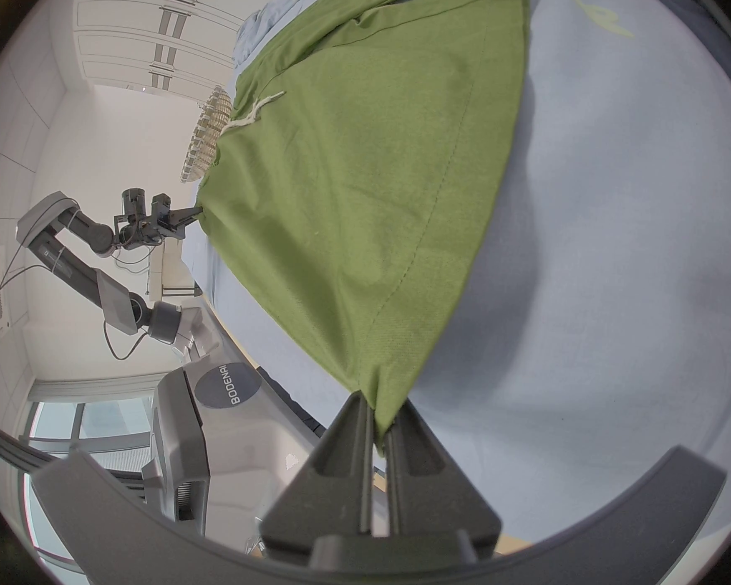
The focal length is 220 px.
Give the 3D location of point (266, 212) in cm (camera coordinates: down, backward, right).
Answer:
(-6.6, -16.6, -8.4)

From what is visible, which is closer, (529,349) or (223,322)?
(529,349)

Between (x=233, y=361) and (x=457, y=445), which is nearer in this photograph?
(x=457, y=445)

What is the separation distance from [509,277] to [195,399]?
0.28 meters

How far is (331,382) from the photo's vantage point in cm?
13.5

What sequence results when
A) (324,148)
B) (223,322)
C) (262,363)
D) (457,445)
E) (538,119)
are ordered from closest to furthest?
(538,119) < (457,445) < (324,148) < (262,363) < (223,322)

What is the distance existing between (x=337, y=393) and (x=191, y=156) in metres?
0.57

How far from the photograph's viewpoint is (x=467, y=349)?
7.8cm

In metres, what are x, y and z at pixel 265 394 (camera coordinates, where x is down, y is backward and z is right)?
(0.104, -0.199, -0.103)

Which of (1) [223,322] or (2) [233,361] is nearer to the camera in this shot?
(2) [233,361]

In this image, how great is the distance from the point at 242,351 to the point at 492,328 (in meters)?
0.30

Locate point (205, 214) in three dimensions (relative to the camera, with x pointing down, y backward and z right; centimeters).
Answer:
(-11.3, -26.7, -23.9)

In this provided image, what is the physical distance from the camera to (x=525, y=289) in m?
0.06

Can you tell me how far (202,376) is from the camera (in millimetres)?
213

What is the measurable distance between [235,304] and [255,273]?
4.96 inches

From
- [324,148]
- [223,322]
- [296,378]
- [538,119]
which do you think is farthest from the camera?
[223,322]

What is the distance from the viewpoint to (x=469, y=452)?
0.243 feet

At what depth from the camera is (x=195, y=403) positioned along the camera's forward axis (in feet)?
0.57

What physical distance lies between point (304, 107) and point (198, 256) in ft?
1.67

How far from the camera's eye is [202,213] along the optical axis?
270 millimetres

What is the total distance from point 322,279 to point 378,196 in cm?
5.8

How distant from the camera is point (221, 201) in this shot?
0.713 feet

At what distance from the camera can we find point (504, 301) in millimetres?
69
